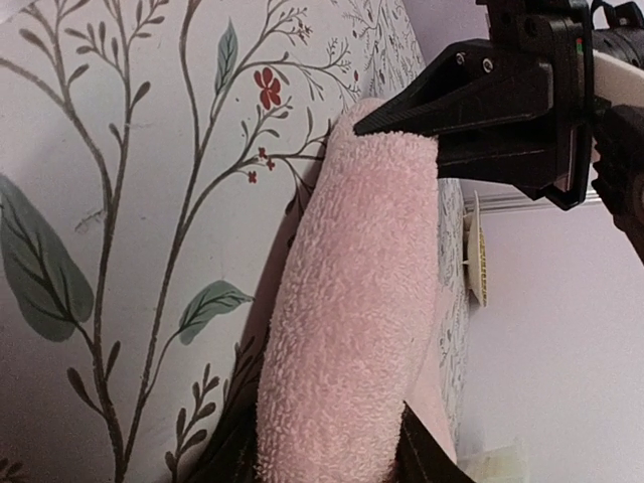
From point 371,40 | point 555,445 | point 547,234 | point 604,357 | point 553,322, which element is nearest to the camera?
point 371,40

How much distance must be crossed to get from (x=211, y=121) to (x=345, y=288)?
5.9 centimetres

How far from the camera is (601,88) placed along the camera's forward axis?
10.6cm

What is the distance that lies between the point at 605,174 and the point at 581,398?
599 mm

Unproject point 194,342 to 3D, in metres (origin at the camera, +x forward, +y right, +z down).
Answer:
(0.078, -0.032, 0.026)

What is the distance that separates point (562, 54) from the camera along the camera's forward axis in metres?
0.092

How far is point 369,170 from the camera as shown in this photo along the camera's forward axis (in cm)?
10.9

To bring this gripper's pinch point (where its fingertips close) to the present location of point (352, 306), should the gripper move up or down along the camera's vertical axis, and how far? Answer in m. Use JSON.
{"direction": "up", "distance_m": 0.035}

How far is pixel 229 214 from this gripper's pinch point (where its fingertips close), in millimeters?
65

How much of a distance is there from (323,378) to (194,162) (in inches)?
2.46

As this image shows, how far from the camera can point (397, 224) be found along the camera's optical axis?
0.099 meters

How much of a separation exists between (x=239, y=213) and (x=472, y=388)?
63.0cm

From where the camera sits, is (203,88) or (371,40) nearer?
(203,88)

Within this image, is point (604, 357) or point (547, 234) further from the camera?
point (547, 234)

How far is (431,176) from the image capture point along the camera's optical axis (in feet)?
0.372

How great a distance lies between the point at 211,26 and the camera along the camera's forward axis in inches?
3.45

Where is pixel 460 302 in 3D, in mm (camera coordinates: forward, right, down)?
(517, 220, 102)

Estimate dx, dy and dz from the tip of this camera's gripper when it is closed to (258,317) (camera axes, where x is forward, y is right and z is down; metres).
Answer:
(0.007, -0.021, -0.029)

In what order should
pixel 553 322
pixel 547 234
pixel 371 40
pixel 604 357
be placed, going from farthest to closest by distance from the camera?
pixel 547 234
pixel 553 322
pixel 604 357
pixel 371 40

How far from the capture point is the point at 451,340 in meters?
0.428

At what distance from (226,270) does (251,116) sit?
50 millimetres

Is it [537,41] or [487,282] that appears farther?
[487,282]

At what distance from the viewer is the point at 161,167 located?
7.3cm

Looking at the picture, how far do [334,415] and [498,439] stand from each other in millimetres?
606

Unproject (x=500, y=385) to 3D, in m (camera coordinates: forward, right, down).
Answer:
(0.543, 0.330, 0.274)

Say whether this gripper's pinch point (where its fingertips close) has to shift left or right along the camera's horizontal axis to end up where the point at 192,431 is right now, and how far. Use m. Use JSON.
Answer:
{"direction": "left", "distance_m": 0.034}

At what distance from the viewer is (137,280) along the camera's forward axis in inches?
2.60
